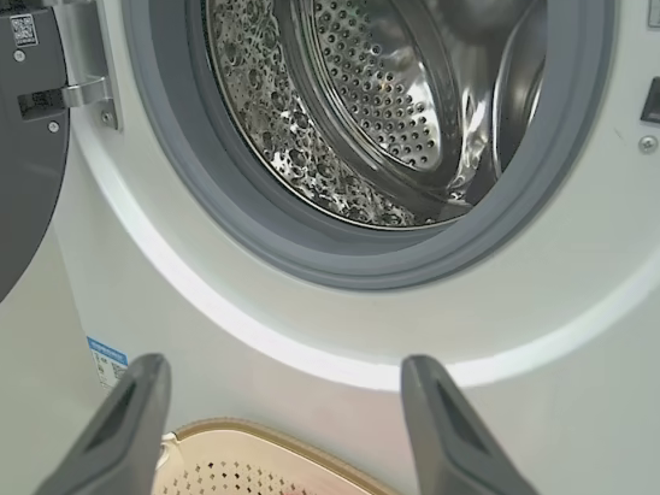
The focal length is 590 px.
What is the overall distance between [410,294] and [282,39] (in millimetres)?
427

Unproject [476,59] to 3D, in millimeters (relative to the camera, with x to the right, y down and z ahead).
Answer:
(148, -194, 664)

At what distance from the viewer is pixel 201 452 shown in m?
0.506

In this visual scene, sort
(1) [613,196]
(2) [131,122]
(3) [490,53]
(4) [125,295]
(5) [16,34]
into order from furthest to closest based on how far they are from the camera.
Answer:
(3) [490,53]
(4) [125,295]
(2) [131,122]
(5) [16,34]
(1) [613,196]

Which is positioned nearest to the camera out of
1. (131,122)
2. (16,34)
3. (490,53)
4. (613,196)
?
(613,196)

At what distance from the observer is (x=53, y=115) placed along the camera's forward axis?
425 mm

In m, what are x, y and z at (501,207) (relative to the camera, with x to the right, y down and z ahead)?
(0.093, -0.021, 0.347)

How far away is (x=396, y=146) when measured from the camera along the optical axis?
75.3 centimetres

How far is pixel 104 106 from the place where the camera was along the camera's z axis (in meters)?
0.461

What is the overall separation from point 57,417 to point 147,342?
0.235 meters

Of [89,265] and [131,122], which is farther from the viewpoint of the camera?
[89,265]

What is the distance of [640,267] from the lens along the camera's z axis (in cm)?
32.1

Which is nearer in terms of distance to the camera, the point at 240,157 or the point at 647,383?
the point at 647,383

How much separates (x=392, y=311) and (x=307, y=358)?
0.284ft

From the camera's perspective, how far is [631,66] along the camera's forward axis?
294 millimetres

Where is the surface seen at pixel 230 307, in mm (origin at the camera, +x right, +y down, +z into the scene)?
(-85, 50, 495)

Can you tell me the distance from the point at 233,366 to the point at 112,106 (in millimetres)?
234

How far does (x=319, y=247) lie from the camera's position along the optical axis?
0.436 m

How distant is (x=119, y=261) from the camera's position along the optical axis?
517mm

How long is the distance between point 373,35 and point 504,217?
0.424 m

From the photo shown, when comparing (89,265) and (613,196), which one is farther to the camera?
(89,265)

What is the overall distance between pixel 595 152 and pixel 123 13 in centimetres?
31.5

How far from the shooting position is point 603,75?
0.300 meters
